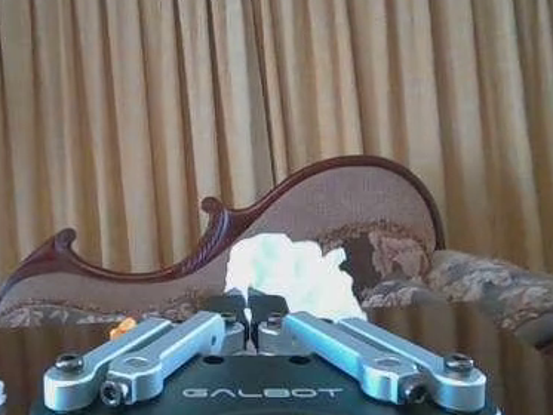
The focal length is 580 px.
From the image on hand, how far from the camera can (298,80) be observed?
105.62 inches

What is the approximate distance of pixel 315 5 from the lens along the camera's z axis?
2664 mm

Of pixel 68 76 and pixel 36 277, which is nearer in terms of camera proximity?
pixel 36 277

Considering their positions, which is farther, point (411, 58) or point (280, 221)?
point (411, 58)

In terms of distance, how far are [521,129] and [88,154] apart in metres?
1.966

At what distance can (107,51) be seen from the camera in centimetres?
265.0

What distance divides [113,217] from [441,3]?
179.9 cm

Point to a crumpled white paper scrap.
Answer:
[294,276]

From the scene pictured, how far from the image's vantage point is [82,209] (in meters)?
2.665

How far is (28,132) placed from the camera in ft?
8.711

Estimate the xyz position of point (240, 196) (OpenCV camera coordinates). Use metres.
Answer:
(-0.164, -0.053, 2.626)

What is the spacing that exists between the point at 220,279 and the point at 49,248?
2.178 feet

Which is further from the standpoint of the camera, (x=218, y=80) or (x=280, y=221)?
(x=218, y=80)

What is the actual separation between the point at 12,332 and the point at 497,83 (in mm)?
2395

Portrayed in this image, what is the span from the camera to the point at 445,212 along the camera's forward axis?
2700 millimetres

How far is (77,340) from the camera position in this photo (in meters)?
0.851

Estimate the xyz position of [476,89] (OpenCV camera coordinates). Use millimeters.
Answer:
(889, -533, 2675)

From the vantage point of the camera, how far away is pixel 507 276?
151.4 centimetres
